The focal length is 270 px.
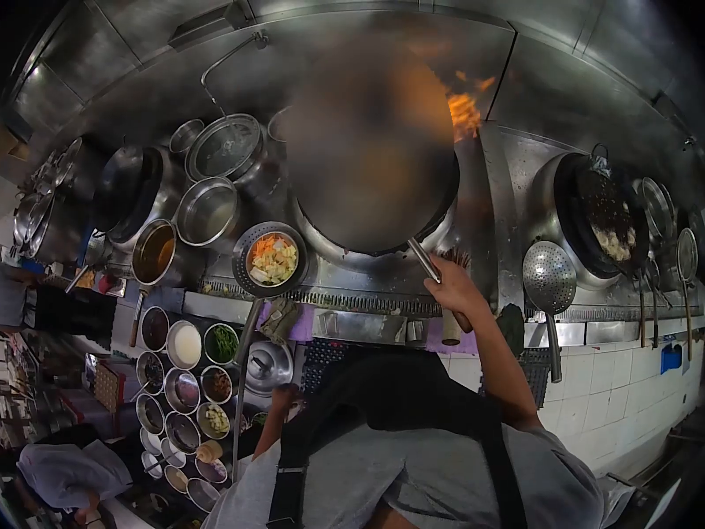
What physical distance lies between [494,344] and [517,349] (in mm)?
355

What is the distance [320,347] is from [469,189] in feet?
3.695

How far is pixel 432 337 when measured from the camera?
69.4 cm

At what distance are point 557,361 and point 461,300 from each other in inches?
17.78

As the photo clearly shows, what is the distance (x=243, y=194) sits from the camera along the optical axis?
88.9 centimetres

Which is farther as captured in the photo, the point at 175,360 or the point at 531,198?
the point at 531,198

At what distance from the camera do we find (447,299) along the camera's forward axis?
1.495ft

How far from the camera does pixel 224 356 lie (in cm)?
71.7

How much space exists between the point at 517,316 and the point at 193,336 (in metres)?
0.954

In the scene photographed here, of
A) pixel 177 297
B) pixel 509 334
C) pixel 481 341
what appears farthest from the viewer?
pixel 177 297

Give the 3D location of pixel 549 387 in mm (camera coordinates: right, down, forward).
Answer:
(1191, 722, 1169)

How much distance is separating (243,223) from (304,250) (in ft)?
0.696

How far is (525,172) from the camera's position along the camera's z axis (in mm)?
845

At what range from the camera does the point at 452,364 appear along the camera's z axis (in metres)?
1.340

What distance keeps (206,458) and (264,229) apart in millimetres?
729

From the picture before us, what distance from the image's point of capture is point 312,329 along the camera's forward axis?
2.373 ft

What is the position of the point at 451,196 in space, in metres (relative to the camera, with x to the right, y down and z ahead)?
(0.244, -0.167, 0.621)

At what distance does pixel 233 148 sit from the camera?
811 millimetres

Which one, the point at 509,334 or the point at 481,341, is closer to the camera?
the point at 481,341

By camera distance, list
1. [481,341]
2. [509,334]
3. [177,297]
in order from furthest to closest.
[177,297] → [509,334] → [481,341]

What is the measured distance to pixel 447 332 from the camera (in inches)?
24.88

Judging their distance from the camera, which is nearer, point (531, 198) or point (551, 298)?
point (551, 298)

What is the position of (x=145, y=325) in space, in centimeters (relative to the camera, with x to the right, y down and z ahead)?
(-73.0, 21.2, 73.2)
